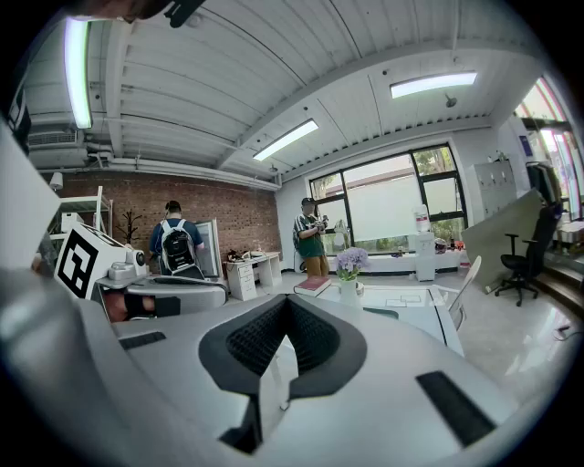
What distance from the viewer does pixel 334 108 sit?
1599 mm

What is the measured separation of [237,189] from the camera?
3.195 m

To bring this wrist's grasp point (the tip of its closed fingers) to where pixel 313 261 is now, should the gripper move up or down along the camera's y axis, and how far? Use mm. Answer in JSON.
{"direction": "down", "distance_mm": 411}

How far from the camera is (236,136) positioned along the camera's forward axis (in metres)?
2.010

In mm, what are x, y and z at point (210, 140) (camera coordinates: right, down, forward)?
(-1281, -1431, 1789)

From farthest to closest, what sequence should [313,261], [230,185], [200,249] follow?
[230,185] > [313,261] > [200,249]

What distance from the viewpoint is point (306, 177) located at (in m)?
3.518

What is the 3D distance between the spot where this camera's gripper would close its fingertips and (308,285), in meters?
0.796

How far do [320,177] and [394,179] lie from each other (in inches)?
72.30

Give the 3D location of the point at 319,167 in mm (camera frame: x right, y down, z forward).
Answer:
(723, -1542, 3204)

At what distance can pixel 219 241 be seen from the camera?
273.3 cm

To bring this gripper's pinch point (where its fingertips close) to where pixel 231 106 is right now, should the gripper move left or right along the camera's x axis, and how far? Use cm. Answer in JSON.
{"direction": "left", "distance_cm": 77.7}

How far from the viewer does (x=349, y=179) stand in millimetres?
3099

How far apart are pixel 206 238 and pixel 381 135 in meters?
3.698

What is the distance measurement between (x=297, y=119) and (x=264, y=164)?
1.484 meters

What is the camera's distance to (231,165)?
2.871m

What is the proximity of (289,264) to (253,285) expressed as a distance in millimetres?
1602

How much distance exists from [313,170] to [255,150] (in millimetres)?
1550

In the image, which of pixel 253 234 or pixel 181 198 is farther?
pixel 253 234

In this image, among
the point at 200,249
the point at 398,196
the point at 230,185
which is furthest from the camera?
the point at 230,185

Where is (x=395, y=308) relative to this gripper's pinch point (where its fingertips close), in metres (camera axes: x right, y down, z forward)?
(0.461, 0.291, 0.356)

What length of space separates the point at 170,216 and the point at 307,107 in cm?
227.5

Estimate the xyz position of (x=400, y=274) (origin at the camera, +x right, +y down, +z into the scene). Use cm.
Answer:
(221.0, 90.1, 228.3)

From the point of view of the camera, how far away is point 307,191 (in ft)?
11.577

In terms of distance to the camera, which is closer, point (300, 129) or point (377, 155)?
point (300, 129)

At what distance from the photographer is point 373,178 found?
275.8 centimetres
